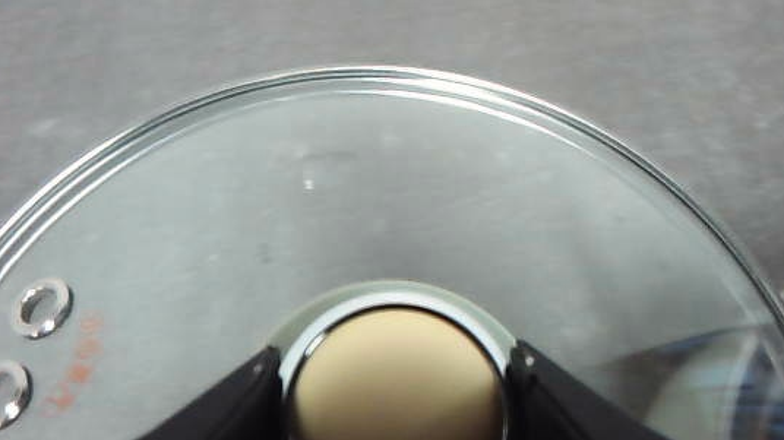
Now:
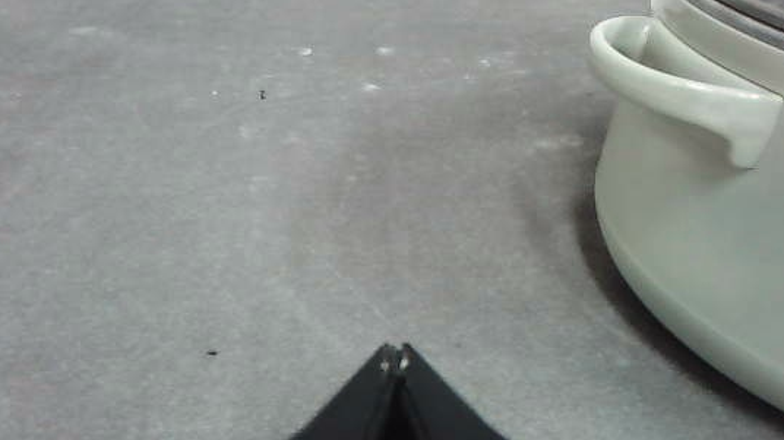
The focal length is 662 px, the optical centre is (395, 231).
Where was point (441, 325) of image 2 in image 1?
out of view
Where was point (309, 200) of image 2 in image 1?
out of view
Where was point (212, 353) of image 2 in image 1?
out of view
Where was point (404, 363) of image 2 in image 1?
on the gripper
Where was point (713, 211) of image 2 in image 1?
out of view
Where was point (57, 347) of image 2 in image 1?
out of view
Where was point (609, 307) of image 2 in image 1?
out of view
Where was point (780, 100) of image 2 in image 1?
out of view
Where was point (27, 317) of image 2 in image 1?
out of view
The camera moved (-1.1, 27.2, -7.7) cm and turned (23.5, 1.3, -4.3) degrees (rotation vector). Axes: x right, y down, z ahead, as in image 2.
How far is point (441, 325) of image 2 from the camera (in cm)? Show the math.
In image 1: out of view, so can't triangulate
Depth ≈ 28.1 cm
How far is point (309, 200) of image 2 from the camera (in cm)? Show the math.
In image 1: out of view, so can't triangulate
Depth ≈ 35.6 cm
